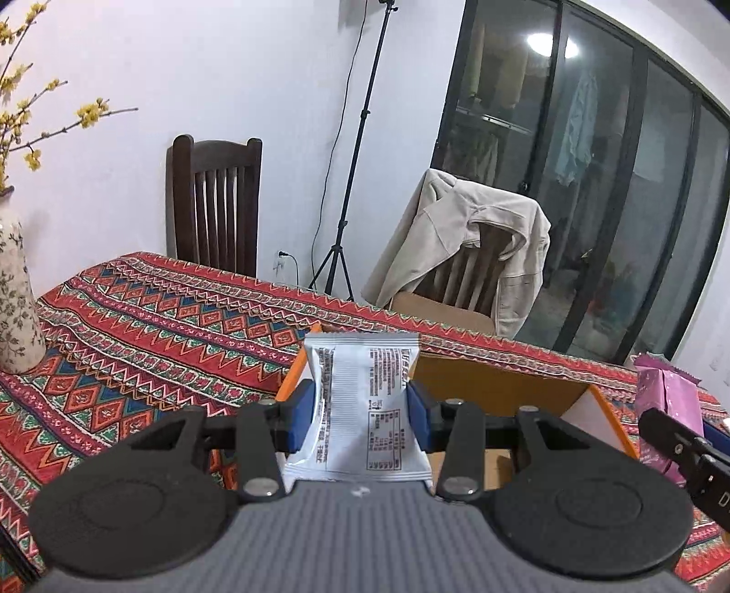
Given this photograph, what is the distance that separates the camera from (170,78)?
18.95 inches

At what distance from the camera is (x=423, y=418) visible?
110 millimetres

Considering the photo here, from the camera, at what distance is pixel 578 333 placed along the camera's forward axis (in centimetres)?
200.0

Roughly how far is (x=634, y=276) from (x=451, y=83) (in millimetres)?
1711

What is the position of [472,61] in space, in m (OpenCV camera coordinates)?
(0.619, -1.368, 1.486)

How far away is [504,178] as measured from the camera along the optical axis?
1767 millimetres

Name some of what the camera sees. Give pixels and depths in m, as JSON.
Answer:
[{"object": "orange-edged cardboard box", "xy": [497, 388], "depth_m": 0.341}]

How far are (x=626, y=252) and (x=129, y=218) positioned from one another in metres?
2.479

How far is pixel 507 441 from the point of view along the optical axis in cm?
9.3

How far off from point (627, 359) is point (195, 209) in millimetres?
2605

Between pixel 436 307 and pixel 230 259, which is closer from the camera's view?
pixel 230 259

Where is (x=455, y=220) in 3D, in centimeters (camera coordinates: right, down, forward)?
(31.1, -28.3, 109.3)

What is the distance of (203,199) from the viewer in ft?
2.324

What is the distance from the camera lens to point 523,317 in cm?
114.5

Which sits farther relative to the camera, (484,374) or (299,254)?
(299,254)

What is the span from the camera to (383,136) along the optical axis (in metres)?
1.520

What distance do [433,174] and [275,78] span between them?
613 mm

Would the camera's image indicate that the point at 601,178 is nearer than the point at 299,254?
No
